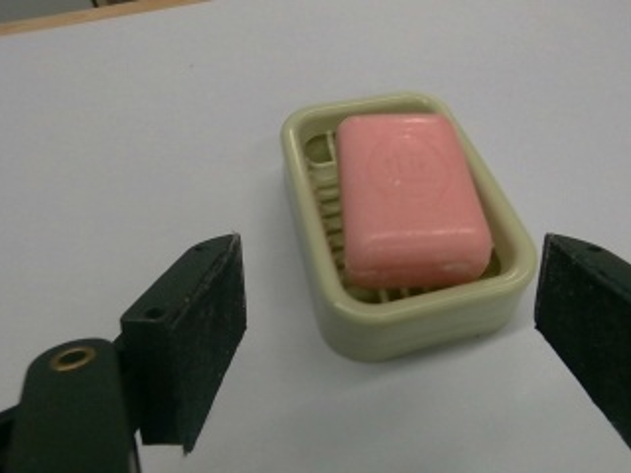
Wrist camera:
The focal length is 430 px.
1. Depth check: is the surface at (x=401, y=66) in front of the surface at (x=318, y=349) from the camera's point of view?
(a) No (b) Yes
a
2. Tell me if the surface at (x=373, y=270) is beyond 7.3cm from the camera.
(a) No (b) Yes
b
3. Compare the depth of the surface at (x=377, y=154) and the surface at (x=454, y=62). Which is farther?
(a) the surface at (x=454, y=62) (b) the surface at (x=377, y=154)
a
